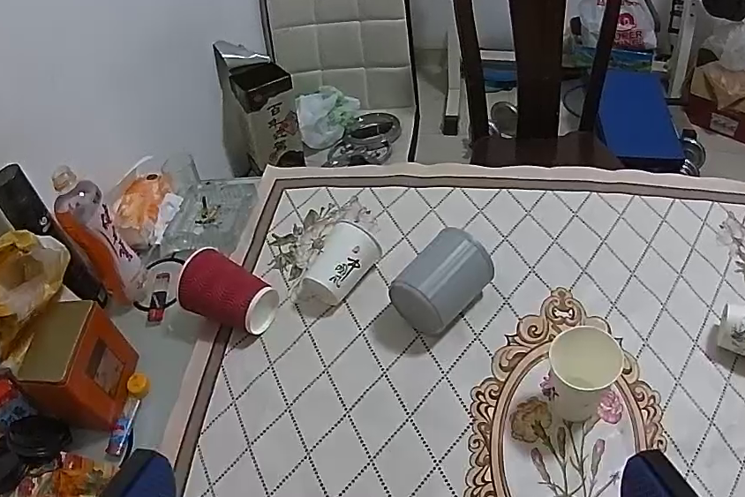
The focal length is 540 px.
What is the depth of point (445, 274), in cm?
60.1
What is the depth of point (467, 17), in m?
1.186
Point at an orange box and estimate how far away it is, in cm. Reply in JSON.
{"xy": [74, 371], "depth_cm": 52.1}
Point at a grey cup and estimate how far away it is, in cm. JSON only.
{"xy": [452, 271], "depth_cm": 60.4}
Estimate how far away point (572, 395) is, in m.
0.494
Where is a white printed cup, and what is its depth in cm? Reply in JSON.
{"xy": [349, 251], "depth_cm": 65.7}
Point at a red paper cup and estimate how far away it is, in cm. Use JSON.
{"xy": [216, 287], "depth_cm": 62.7}
